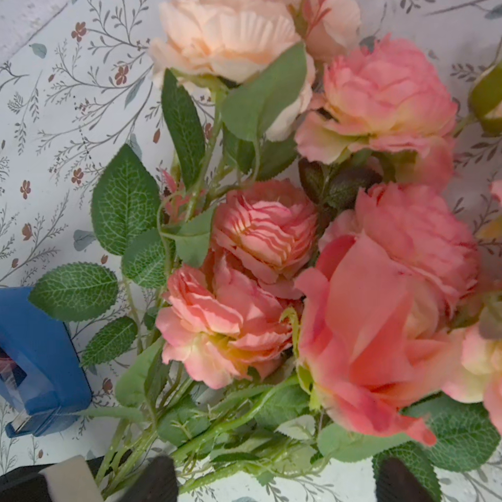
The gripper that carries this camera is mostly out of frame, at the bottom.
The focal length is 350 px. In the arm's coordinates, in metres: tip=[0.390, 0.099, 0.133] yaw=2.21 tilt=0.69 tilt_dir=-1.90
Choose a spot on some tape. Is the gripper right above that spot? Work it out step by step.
Tape: pixel (29, 358)
Going straight down, the gripper lands at: (367, 392)
Offset right in the picture ≈ -0.251 m
Offset up in the picture ≈ 0.008 m
Picture right, in the arm's axes = (cos(yaw), sin(yaw)) = (cos(2.21), sin(2.21)) = (-0.597, 0.803)
Picture up, in the arm's axes = (-sin(yaw), cos(yaw)) = (-0.803, -0.597)
Move = offset right × picture right + offset up × picture up = -0.251 × (-0.597, 0.803) + 0.008 × (-0.803, -0.597) = (0.143, -0.206) m
Target = tip + move = (0.390, 0.099) + (0.143, -0.206) = (0.533, -0.107) m
Distance to move = √(0.143² + (-0.206)²) = 0.251 m
Lined up (within 0.02 m)? 0.251 ≥ 0.02, so no
